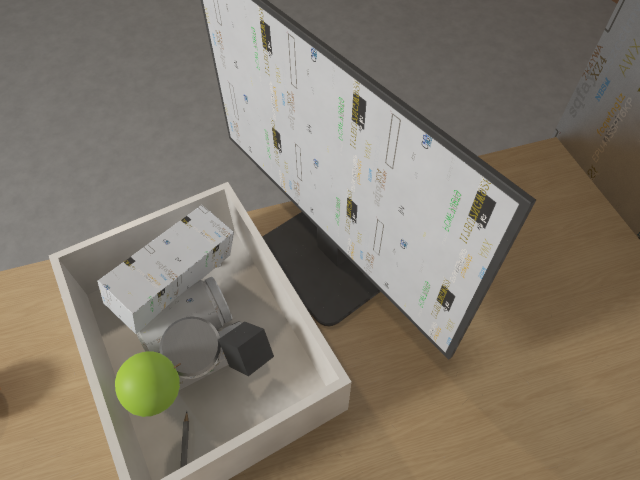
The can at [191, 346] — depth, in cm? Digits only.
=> 72.7
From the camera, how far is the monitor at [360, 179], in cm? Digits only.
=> 64.5
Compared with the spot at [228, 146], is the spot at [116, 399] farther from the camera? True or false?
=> false
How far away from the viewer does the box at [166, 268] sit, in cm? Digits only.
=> 73.5
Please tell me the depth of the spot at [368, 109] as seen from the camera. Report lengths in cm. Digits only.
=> 54.9
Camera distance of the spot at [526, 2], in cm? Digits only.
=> 290.8
